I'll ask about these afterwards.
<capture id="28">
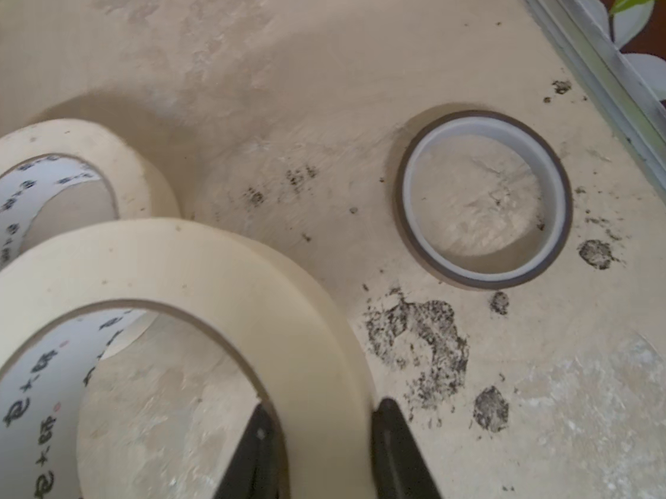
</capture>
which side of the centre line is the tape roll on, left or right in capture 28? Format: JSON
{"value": "right"}

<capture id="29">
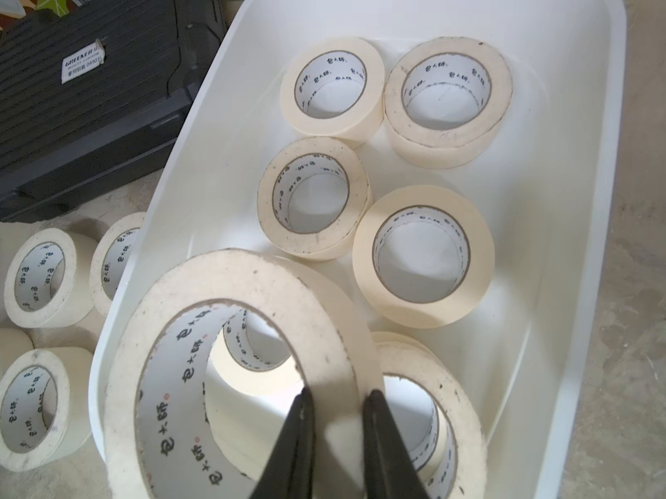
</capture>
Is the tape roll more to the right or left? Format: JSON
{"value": "right"}

